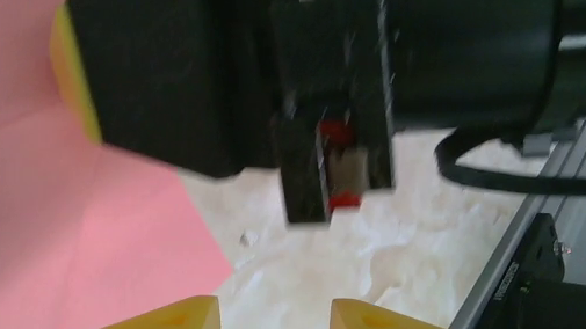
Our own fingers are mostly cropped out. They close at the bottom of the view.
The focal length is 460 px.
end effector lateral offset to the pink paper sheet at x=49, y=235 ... left: 69 millimeters
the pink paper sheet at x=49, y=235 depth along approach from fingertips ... 44 millimeters
